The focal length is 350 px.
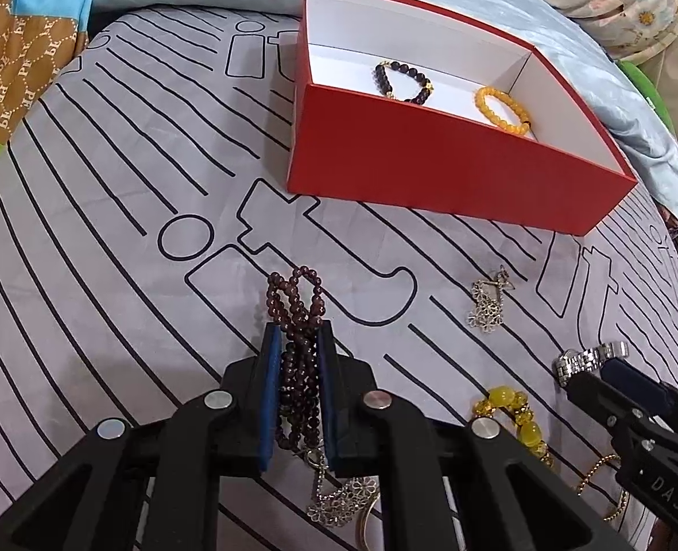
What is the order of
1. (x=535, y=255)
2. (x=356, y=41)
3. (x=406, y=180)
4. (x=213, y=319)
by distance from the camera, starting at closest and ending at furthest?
(x=213, y=319) < (x=406, y=180) < (x=535, y=255) < (x=356, y=41)

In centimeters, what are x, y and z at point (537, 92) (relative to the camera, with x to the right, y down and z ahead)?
(19.5, -16.5, 26.4)

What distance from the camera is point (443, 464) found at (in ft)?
0.223

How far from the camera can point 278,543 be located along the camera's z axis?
0.345ft

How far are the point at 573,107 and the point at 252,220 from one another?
27.2 cm

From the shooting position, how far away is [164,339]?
0.128 m

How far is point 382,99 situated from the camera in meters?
0.126

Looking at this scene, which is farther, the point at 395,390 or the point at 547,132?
the point at 547,132

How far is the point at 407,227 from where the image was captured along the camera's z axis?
0.605 feet

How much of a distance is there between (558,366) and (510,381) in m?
0.041

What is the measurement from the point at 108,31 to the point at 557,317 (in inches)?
16.89

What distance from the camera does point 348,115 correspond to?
0.132 metres

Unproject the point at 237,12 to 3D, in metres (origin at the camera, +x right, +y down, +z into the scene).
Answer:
(-0.093, -0.256, 0.265)

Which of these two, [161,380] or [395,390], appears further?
[395,390]

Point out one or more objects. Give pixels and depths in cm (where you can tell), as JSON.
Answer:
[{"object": "black bead bracelet", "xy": [403, 80]}, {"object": "red box", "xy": [440, 155], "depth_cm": 15.3}, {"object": "dark red bead bracelet", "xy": [297, 293]}, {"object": "orange bead bracelet", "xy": [503, 109]}, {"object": "silver chain", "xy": [337, 493]}]

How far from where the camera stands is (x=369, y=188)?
0.571 feet

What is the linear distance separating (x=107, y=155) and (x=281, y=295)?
0.417ft

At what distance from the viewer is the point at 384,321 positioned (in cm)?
15.7
